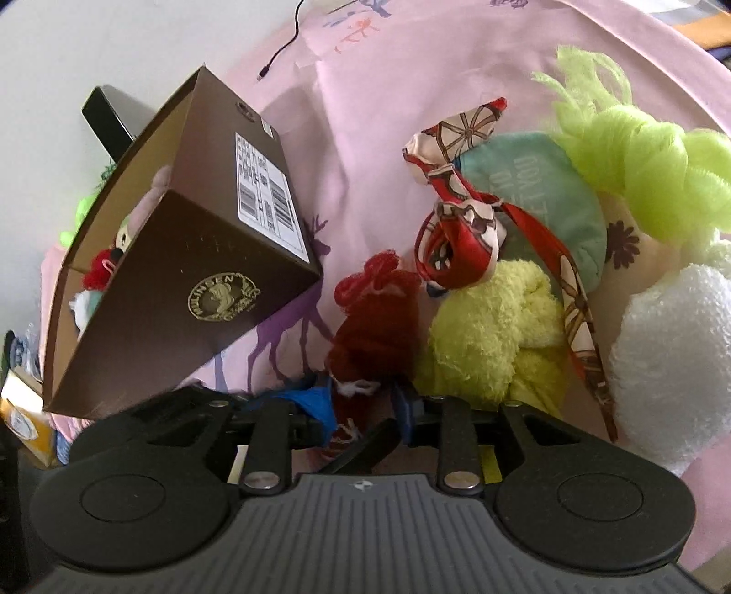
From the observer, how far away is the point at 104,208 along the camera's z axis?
11.67 inches

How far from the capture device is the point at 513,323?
4.07 inches

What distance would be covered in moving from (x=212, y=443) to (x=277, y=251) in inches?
5.14

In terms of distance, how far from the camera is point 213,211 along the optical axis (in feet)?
0.479

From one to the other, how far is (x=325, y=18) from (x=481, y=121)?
41.4 centimetres

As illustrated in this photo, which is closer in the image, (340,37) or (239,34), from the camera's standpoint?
(340,37)

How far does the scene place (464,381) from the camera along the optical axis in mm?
109

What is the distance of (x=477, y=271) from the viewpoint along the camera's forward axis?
10.4 cm

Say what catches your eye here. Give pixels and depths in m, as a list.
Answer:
- pink printed bedsheet [375,114]: 0.241 m
- patterned scarf [462,247]: 0.101 m
- brown box [219,283]: 0.180 m

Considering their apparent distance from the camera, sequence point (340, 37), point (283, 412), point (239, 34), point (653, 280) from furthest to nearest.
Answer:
point (239, 34), point (340, 37), point (653, 280), point (283, 412)

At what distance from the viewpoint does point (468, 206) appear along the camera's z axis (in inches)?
4.08

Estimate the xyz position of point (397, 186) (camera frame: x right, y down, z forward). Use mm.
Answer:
(20, -70, 205)

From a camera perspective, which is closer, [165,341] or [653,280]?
[653,280]

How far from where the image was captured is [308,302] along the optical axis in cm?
21.2

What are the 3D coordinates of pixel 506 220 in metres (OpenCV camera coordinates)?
(0.065, -0.035, 0.144)

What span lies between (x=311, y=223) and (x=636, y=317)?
0.671ft

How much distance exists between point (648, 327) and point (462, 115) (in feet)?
0.517

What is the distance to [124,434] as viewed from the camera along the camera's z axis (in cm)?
11.8
